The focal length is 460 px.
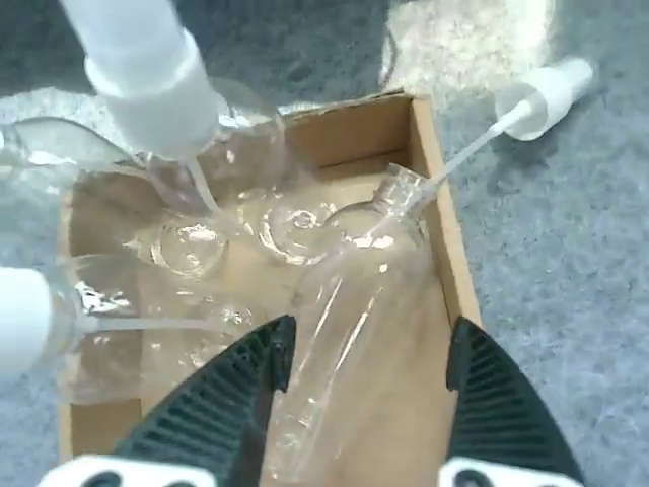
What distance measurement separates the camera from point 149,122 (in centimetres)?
9.6

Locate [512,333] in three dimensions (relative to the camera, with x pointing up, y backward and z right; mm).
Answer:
(-35, -178, 69)

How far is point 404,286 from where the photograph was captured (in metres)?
0.190

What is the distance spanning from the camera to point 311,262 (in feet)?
0.656

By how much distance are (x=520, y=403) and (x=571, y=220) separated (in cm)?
11.4

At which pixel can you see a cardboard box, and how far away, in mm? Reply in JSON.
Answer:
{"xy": [436, 194], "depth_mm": 154}

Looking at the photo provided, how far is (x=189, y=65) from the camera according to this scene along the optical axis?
8.6 centimetres

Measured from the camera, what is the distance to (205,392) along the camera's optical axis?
9.4 centimetres

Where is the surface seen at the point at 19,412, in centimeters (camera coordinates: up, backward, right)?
(-8.1, -22.0, -15.3)

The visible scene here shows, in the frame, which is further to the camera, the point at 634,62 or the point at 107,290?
the point at 634,62

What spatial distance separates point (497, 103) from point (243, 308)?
139mm

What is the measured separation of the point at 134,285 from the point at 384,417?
10.9cm

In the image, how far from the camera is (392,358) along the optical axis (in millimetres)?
185

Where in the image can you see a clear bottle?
(355, 305)

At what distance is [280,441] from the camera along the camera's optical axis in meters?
0.188

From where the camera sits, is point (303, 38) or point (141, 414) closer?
point (141, 414)

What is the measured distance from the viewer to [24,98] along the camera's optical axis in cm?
26.0

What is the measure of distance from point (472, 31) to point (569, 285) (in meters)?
0.120

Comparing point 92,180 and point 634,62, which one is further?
point 634,62
